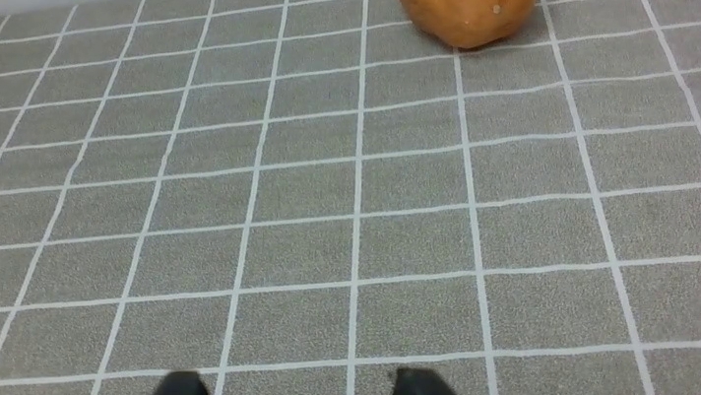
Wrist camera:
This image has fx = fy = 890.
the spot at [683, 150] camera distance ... 36.7 cm
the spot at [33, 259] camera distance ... 36.5 cm
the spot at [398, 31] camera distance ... 46.4 cm
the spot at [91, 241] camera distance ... 36.9 cm
